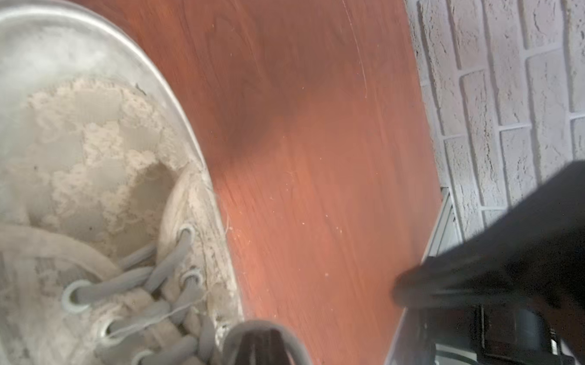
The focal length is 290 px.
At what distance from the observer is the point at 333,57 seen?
1.031 ft

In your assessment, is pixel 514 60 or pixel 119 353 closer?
pixel 119 353

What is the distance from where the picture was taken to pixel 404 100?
48.0 centimetres

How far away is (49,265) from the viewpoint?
0.08m

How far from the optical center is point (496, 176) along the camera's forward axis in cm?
60.7

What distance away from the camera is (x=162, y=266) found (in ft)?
0.33

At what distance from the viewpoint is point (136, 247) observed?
0.340 ft

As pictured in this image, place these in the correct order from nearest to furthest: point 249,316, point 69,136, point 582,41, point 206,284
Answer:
point 69,136 < point 206,284 < point 249,316 < point 582,41

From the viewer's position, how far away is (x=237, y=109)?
0.656ft

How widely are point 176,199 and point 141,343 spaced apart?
4.7 centimetres

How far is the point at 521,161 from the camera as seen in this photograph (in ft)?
1.88

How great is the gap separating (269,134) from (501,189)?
573 mm

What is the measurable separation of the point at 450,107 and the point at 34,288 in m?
0.66

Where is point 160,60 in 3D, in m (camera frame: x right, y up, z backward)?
(-0.075, 0.065, -0.157)

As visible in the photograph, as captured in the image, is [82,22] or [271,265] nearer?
[82,22]

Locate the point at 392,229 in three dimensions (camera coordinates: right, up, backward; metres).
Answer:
(0.132, -0.059, -0.411)

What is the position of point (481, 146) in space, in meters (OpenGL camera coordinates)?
(0.357, 0.066, -0.596)

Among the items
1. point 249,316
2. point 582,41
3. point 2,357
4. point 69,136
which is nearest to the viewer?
point 2,357

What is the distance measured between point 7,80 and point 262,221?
16.0 centimetres

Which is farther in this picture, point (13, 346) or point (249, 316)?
point (249, 316)

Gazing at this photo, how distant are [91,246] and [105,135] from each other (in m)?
0.04

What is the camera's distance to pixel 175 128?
0.12 m

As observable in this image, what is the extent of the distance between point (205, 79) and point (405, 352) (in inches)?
15.90
